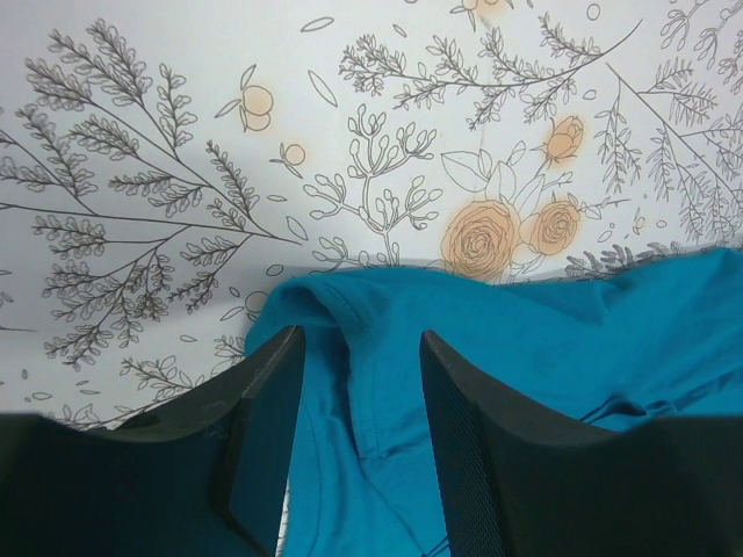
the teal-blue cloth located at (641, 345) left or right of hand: right
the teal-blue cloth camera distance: 10 in
